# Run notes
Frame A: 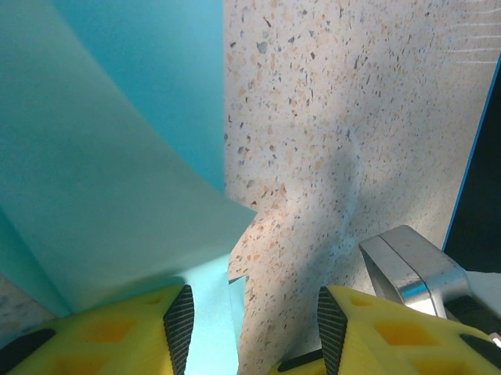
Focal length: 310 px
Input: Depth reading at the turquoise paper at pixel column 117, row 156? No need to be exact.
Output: 0.07 m.
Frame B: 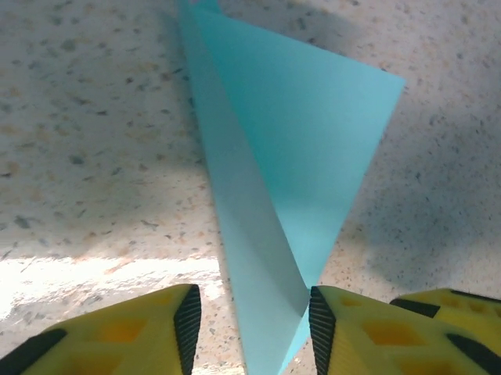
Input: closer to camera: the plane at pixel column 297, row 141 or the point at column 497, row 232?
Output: The plane at pixel column 297, row 141.
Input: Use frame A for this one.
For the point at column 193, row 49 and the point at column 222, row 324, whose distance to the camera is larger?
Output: The point at column 222, row 324.
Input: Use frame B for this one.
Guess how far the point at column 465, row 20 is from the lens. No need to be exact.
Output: 0.16 m.
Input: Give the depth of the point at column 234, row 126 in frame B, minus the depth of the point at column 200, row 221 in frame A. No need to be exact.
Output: 0.02 m.
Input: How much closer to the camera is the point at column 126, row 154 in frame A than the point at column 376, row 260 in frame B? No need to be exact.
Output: 0.11 m.
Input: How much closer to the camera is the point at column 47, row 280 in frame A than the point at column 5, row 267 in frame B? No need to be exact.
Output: 0.04 m.
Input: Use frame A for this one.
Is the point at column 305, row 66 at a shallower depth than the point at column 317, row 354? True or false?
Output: True.
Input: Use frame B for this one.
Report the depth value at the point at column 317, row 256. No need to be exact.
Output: 0.15 m.
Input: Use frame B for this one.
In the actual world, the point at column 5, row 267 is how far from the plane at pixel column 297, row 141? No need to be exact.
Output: 0.11 m.
